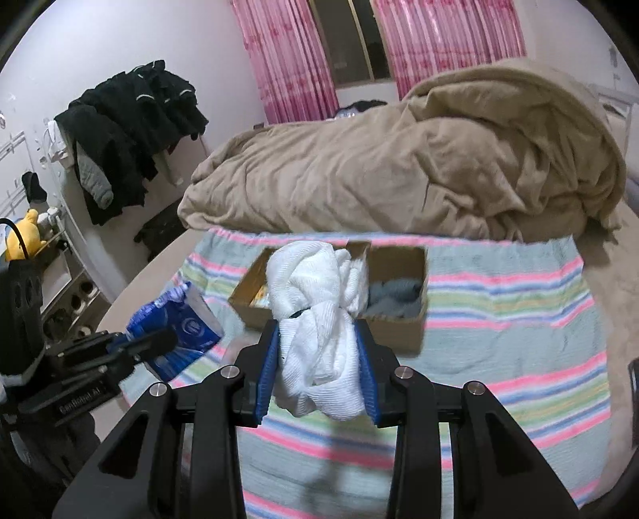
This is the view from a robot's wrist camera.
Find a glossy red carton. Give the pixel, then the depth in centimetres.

The camera can't see the glossy red carton from here.

What's the camera depth reading for the box at (394, 328)? Round it.

24 centimetres

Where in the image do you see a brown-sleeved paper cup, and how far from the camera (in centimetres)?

This photo doesn't show any brown-sleeved paper cup.

